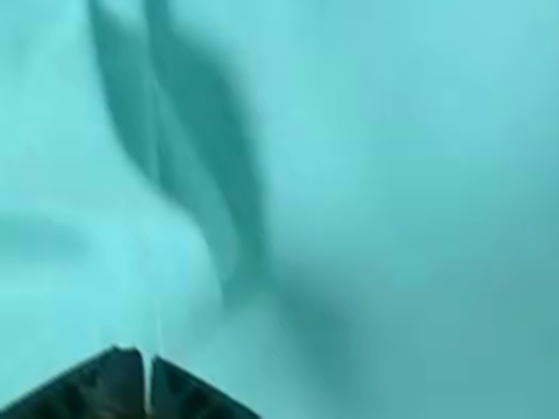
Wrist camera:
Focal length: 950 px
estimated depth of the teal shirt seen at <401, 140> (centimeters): 15.7
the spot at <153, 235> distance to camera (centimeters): 14.5
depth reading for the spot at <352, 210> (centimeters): 16.1
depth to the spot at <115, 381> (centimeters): 12.2
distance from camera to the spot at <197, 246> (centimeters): 14.8
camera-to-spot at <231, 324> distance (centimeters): 16.0
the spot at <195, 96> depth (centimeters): 15.0
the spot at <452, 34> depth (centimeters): 15.1
